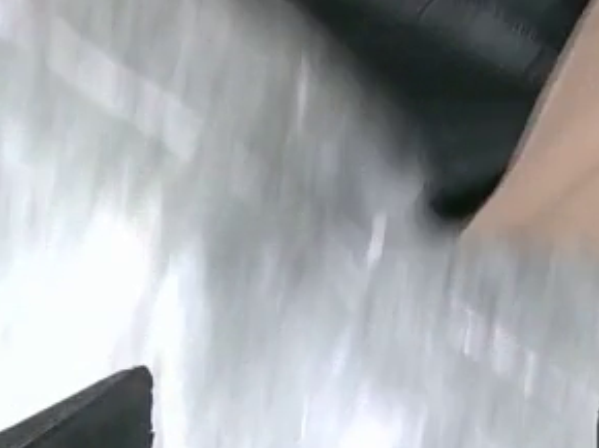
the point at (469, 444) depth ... 32.1 centimetres
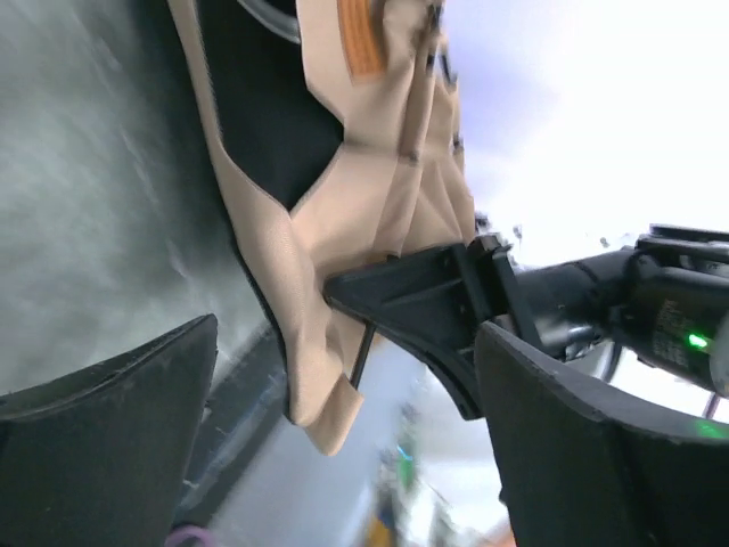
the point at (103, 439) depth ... 8.7 centimetres
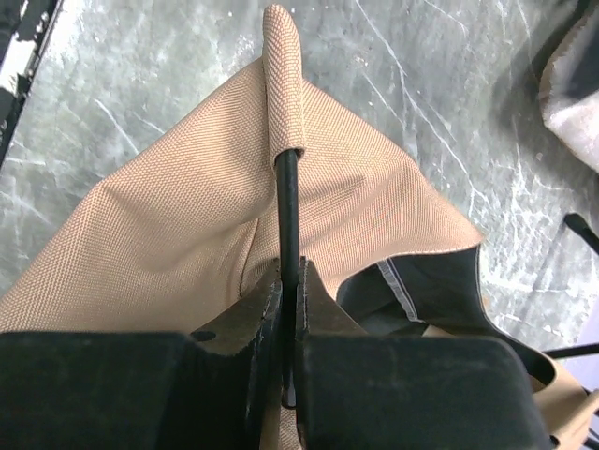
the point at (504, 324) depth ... 45.5 centimetres
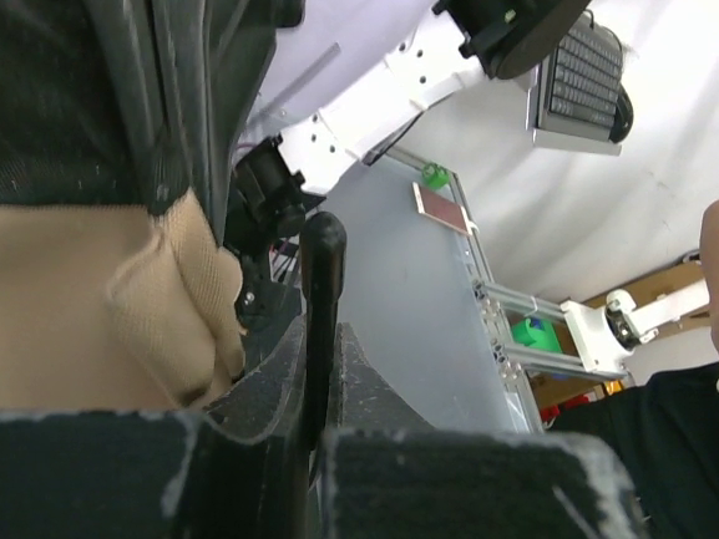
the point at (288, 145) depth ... 47.2 centimetres
